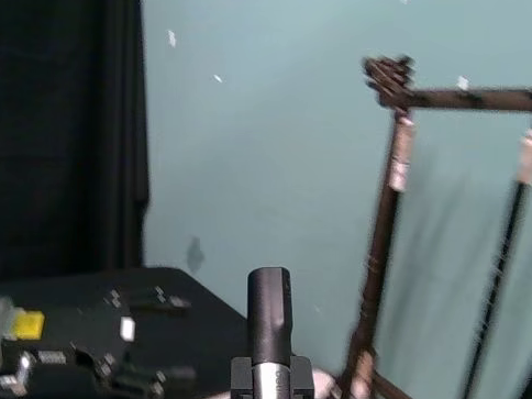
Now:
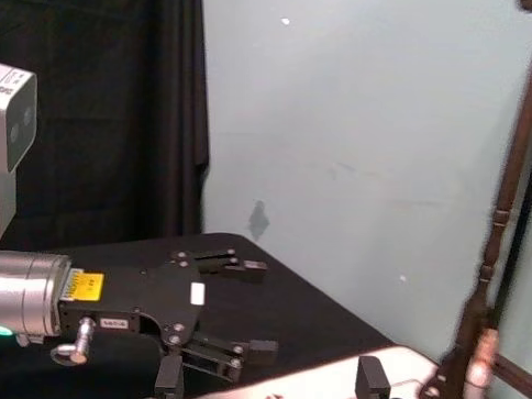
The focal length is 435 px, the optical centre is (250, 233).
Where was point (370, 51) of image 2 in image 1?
[287, 112]
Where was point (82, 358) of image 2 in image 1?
[23, 390]
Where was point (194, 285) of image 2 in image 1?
[124, 321]
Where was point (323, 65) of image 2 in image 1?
[249, 120]
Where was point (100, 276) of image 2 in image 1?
[40, 315]
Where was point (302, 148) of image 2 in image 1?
[233, 191]
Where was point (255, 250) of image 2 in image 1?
[190, 283]
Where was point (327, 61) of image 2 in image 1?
[252, 116]
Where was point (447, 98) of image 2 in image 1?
[346, 157]
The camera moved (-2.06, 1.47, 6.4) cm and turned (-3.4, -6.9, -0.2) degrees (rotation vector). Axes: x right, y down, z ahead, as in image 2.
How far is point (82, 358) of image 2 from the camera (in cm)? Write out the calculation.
Match in image 1: (23, 390)
Lens distortion: small
With the camera's turn undone = (23, 390) rotated by (3.4, 6.9, 0.2) degrees = (89, 353)
Shift in x = 89 - 82 = 7 px, too small to triangulate
Estimated depth ~ 27.1 cm
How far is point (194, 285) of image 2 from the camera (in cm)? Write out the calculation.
Match in image 1: (124, 321)
Lens distortion: small
With the camera's turn undone = (124, 321) rotated by (3.4, 6.9, 0.2) degrees = (180, 292)
Shift in x = 180 - 194 = -14 px
Pixels from centre = 180 - 250 = -70 px
Depth = (focal length * move right - pixels from centre * move ahead) / shift = (435 * (-2.06) - (-70) * 6.4) / (-14) = (-896.1 - (-448)) / (-14) = -448.1 / (-14) = 32.0 cm
